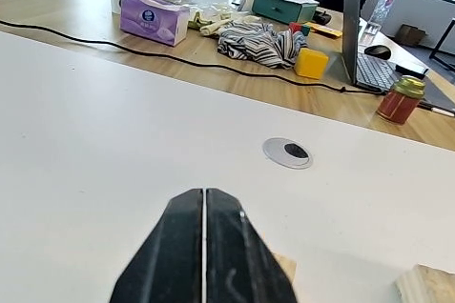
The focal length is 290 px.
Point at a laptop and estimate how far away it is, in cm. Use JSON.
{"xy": [370, 72], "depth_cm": 68.8}
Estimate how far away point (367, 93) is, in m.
0.60
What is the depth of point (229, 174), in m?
0.29
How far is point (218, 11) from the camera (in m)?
0.81
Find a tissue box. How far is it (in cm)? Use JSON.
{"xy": [152, 18], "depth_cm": 59.2}
